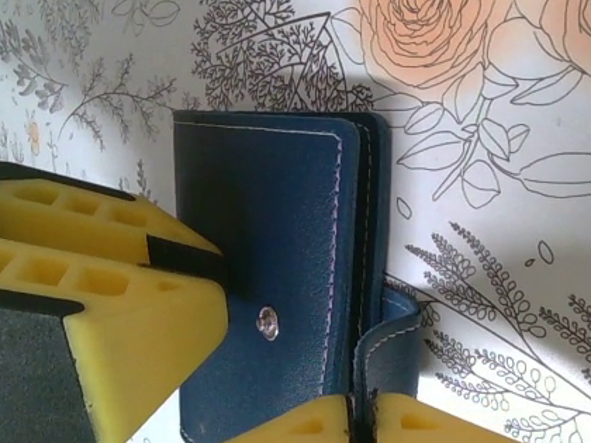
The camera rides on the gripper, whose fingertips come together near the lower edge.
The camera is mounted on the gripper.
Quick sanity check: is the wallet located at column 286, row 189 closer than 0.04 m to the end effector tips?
Nope
